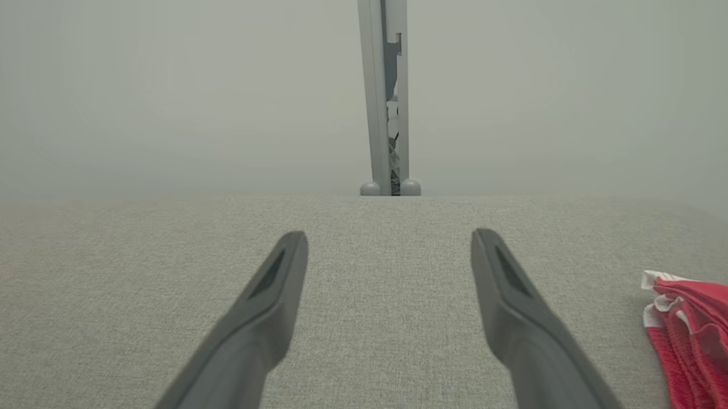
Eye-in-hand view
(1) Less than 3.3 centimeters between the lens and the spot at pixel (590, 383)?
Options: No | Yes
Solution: No
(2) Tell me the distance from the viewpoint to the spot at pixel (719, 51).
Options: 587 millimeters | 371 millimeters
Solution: 587 millimeters
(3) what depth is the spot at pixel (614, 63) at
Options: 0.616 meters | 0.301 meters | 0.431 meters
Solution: 0.616 meters
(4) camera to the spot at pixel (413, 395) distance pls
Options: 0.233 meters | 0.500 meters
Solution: 0.233 meters
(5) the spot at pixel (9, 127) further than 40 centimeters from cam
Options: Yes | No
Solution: Yes
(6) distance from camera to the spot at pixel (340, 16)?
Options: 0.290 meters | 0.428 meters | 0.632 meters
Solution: 0.632 meters
